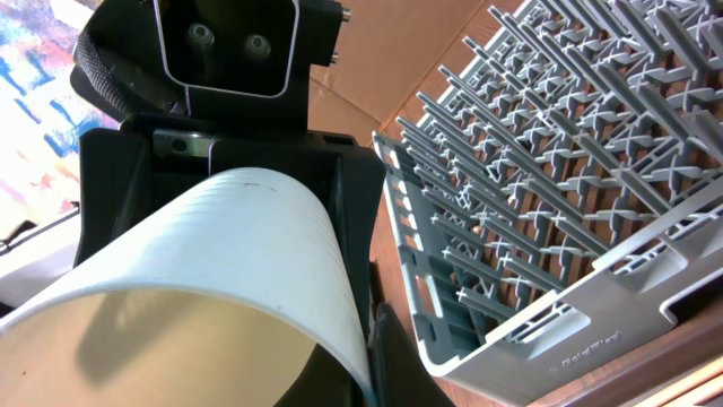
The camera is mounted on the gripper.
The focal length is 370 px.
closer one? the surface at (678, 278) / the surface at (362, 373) the surface at (362, 373)
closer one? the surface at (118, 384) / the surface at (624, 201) the surface at (118, 384)
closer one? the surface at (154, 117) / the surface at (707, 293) the surface at (154, 117)
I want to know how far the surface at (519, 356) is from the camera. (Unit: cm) approx. 29 centimetres
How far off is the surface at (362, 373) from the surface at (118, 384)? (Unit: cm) approx. 9 centimetres
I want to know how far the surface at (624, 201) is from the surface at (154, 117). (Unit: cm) approx. 36 centimetres
